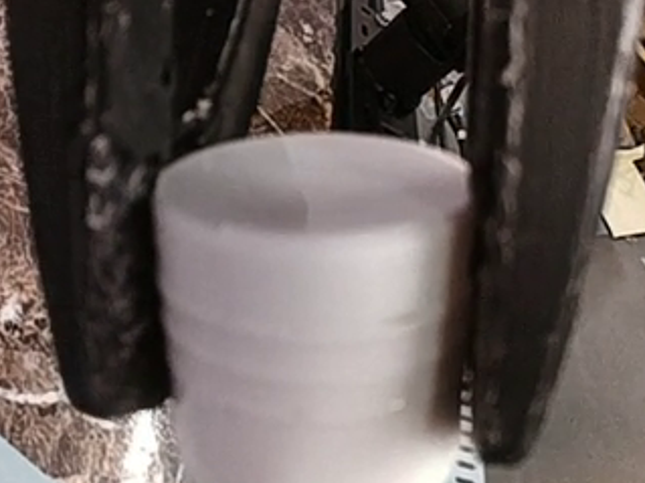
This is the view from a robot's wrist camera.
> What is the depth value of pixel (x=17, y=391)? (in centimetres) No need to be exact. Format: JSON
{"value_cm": 26}
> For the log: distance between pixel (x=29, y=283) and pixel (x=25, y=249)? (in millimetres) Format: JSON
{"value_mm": 18}
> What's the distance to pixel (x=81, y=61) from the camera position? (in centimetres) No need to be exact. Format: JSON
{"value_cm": 4}
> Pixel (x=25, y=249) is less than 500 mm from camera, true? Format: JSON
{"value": true}
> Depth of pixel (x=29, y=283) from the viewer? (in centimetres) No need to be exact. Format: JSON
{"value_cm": 29}
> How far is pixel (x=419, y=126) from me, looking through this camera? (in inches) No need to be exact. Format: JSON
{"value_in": 22}
